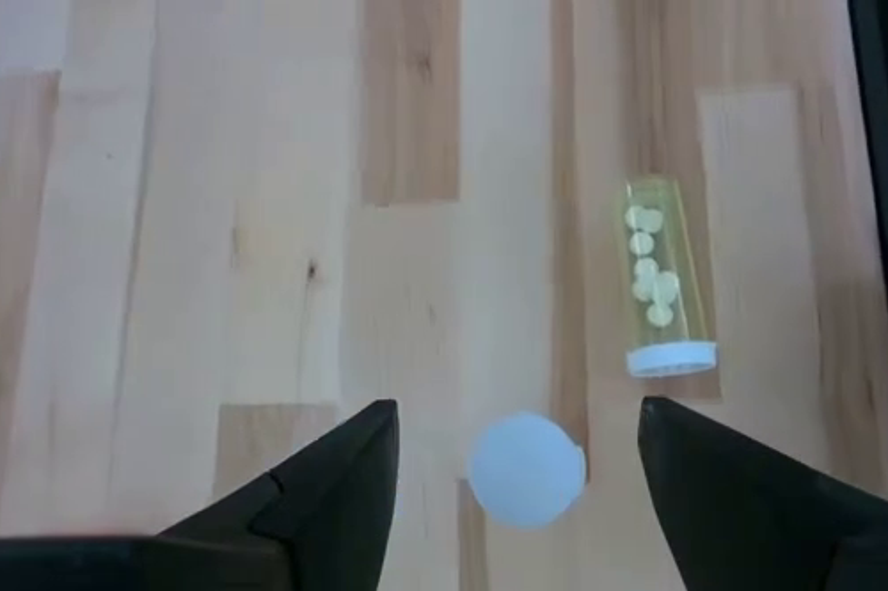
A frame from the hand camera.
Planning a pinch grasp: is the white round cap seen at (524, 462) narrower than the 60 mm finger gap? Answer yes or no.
Yes.
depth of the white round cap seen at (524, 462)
132 mm.
